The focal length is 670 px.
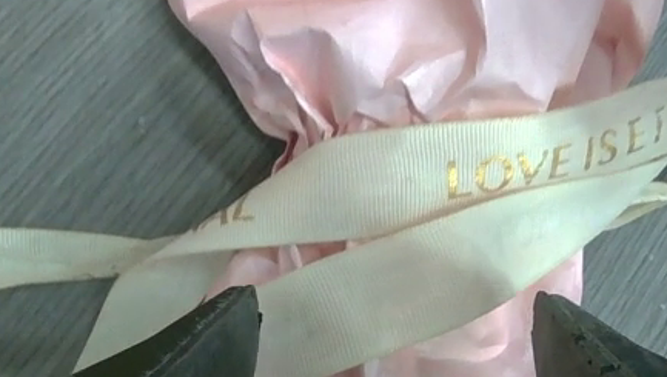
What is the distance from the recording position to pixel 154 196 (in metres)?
0.201

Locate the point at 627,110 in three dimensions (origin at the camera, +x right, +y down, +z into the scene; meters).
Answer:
(0.076, -0.020, 0.166)

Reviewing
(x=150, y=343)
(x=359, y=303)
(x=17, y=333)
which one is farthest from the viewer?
(x=17, y=333)

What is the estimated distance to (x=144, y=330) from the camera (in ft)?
0.620

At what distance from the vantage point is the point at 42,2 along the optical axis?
200 mm

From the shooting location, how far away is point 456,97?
147mm

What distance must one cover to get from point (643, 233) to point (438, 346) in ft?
0.383

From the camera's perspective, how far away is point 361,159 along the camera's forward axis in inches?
5.99

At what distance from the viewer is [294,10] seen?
153 millimetres

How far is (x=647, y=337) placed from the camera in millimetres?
233

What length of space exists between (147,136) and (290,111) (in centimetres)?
5.5

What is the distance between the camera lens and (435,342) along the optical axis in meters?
0.164

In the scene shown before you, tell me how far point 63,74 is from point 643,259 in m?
0.203

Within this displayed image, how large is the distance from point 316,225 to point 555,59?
2.63 inches

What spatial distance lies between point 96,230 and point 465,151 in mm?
110

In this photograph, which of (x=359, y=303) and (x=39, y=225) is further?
(x=39, y=225)

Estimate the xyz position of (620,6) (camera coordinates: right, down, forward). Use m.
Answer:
(0.086, -0.055, 0.195)

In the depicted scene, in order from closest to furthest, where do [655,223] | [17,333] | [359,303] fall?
1. [359,303]
2. [17,333]
3. [655,223]

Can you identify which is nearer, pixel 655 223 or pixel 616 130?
pixel 616 130

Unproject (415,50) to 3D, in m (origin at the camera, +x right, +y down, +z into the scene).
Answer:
(0.018, -0.030, 0.147)

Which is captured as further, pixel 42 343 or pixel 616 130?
pixel 42 343

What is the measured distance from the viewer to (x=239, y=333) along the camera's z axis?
13.5 centimetres

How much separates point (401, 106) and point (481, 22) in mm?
26
